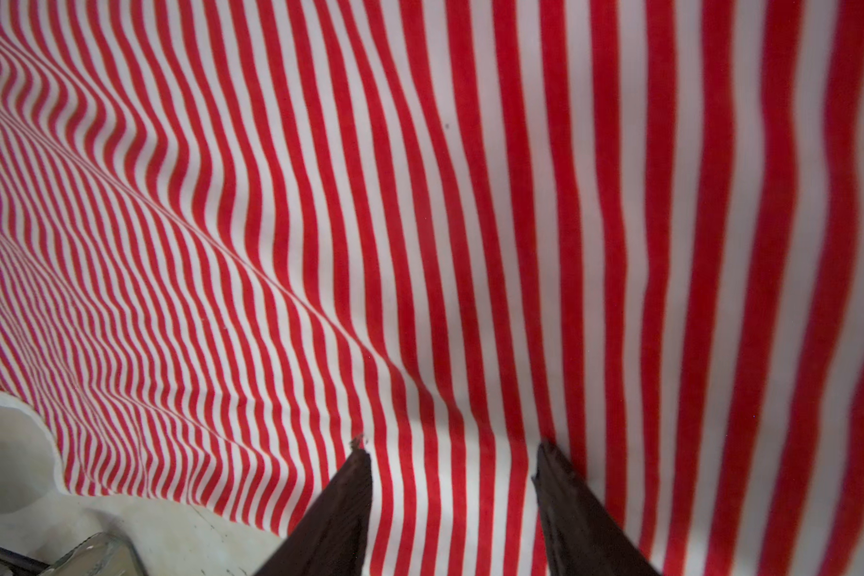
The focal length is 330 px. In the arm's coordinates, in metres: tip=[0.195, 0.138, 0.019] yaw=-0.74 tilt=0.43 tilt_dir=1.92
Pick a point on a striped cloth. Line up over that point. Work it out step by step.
Striped cloth: at (461, 231)
Where the gripper would land: (468, 429)
Error right in the picture ≈ -0.002 m
Error up in the picture ≈ 0.062 m
Picture right, in the arm's axes = (cos(yaw), sin(yaw)) = (cos(-0.74), sin(-0.74)) = (0.738, -0.674)
Picture up, in the arm's axes = (-sin(yaw), cos(yaw)) = (0.674, 0.738)
Move = error right × picture right + error up × picture up = -0.002 × (0.738, -0.674) + 0.062 × (0.674, 0.738) = (0.040, 0.047) m
New position = tip + move = (0.195, 0.138) + (0.040, 0.047) = (0.235, 0.185) m
Length of the move = √(0.040² + 0.047²) = 0.062 m
Lined up to begin with (within 0.02 m)? 0.062 ≥ 0.02, so no
